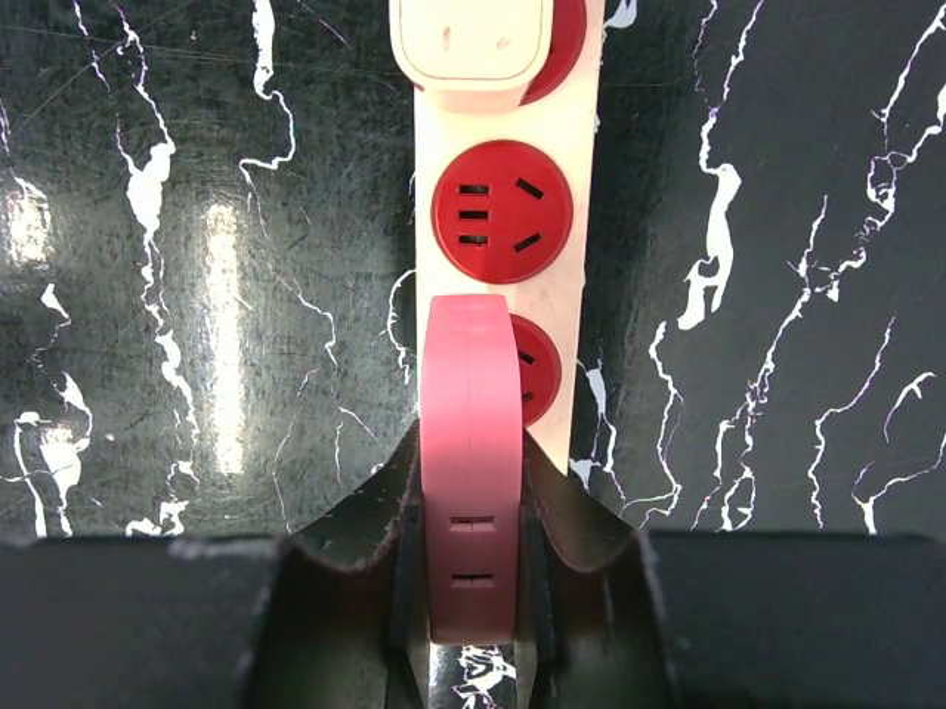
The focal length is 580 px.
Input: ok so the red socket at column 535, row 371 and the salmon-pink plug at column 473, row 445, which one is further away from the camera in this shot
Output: It's the red socket.
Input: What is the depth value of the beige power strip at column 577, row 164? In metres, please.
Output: 0.15 metres.
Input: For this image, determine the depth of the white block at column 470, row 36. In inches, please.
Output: Maybe 4 inches.
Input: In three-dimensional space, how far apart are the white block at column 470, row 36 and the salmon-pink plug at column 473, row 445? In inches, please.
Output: Straight line: 3 inches.
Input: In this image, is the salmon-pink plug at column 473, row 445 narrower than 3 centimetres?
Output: Yes.
